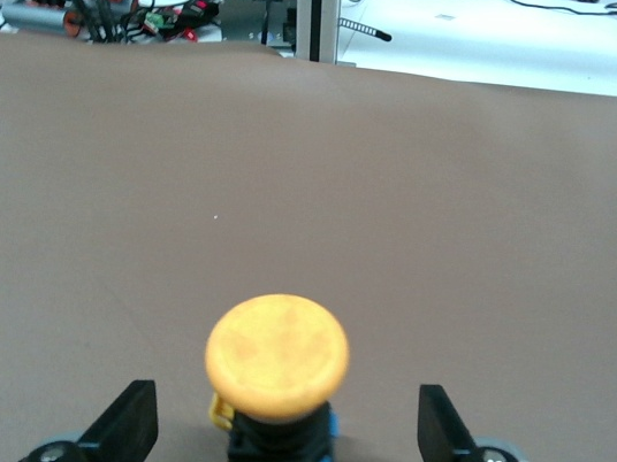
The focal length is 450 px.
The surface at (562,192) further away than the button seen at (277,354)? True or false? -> True.
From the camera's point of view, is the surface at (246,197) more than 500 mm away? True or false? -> False.
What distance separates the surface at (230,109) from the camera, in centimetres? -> 40.6 cm.
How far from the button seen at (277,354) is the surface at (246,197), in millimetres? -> 199 mm.
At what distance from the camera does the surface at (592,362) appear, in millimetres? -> 203 mm.
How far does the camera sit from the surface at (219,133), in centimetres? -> 37.0 cm.
